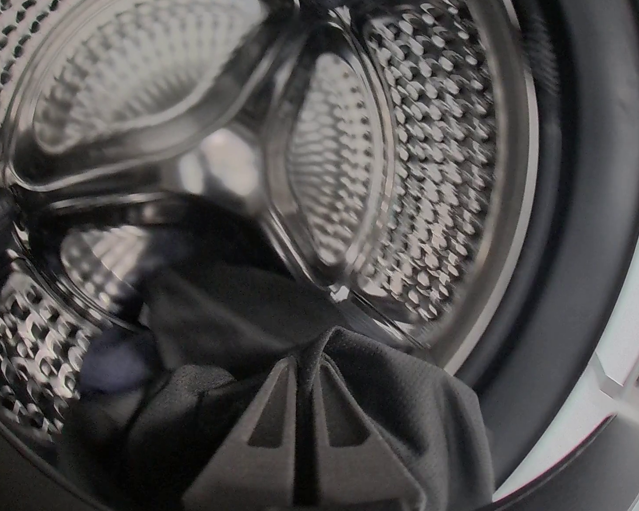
Q1. Which one is less deep in the scene, the point at (443, 152) or the point at (132, 114)?
A1. The point at (132, 114) is closest.

Q2. Which is further into the scene, the point at (424, 228) or the point at (378, 269)?
A2. Farther: the point at (378, 269)

Q3. What's the camera's distance to the drum at (420, 167)?
A3. 29.1 centimetres or so.

Q4. Estimate depth: the point at (371, 55).
A4. It's roughly 23.9 centimetres from the lens.

Q5. At what distance from the camera does the point at (328, 108) appear?
A5. Roughly 26.1 centimetres from the viewpoint.

Q6. Please tell me the depth of the point at (381, 42) as seen from the camera.
A6. The depth is 21.3 centimetres.

